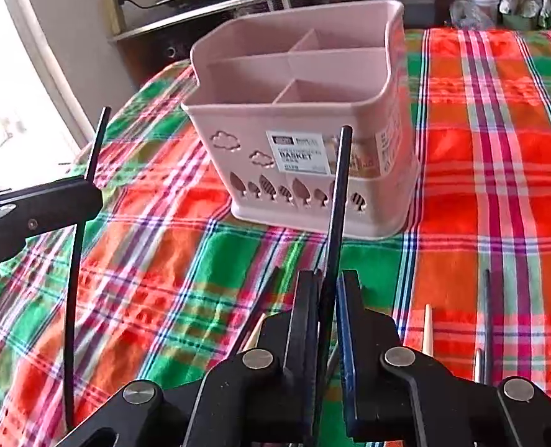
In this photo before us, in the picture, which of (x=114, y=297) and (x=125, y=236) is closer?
(x=114, y=297)

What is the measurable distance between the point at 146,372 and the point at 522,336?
9.53 inches

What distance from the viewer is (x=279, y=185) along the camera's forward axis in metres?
0.273

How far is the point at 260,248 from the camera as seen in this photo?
0.958 feet

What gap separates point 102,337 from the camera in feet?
0.904

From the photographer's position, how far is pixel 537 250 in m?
0.207

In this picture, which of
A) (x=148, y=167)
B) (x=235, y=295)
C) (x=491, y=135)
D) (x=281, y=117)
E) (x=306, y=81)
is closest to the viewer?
(x=281, y=117)

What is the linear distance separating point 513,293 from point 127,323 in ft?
0.897

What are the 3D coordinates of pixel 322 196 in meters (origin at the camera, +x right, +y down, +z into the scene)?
(0.032, -0.019, 0.265)

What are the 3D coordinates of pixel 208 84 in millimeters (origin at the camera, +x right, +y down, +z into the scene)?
(-54, -105, 278)

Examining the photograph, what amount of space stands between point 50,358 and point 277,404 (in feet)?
0.956

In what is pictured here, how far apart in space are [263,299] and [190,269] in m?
0.073

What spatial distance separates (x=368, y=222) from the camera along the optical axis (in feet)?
0.851

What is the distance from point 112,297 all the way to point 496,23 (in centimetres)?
147.0

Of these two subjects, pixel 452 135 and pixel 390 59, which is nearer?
pixel 390 59

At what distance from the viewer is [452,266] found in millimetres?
227

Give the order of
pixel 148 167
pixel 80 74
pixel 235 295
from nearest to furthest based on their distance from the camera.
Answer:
pixel 235 295
pixel 148 167
pixel 80 74

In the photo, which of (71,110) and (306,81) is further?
(71,110)

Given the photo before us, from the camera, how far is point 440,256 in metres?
0.235

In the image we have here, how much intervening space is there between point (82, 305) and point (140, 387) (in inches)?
10.89

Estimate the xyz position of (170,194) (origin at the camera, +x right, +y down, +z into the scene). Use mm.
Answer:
(-105, -27, 370)

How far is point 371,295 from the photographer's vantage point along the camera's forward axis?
0.773ft

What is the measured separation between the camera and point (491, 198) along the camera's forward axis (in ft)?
0.815
